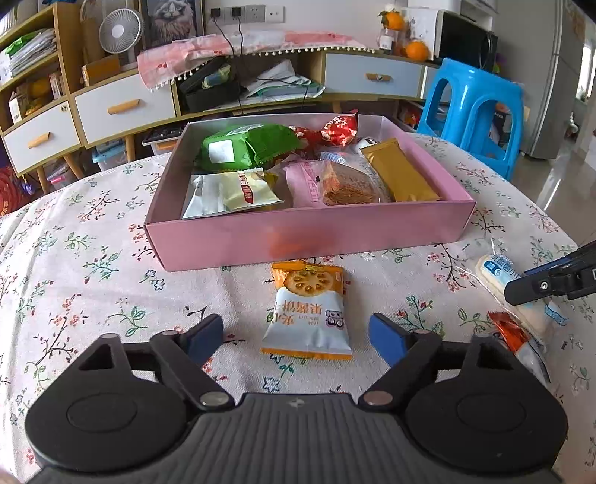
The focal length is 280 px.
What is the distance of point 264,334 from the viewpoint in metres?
0.145

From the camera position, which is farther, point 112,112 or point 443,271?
point 112,112

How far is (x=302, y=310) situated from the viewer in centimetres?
15.5

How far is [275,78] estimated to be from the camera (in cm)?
85.2

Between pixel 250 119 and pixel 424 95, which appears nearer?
pixel 250 119

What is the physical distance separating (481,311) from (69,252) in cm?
35.0

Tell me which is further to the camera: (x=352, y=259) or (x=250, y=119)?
(x=250, y=119)

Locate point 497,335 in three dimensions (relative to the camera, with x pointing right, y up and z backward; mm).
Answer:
(142, -58, -151)

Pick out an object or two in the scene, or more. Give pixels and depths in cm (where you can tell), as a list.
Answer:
- orange packet (512,331): 14.5 cm
- orange-and-white biscuit packet (308,312): 15.4 cm
- small white fan (121,30)
- blue plastic stool (480,108)
- counter (93,260): 19.0 cm

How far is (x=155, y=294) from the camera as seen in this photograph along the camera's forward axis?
17.1cm

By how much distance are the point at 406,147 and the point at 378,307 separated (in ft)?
0.658

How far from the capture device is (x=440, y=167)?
0.227m

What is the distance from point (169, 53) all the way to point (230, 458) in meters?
1.015

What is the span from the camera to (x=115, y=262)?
0.622ft

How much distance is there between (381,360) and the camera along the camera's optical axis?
0.146 metres

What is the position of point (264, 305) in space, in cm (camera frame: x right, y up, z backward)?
(-1.9, -3.3, -17.1)

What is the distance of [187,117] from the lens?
0.830 metres

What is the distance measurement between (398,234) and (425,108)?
102.5 cm
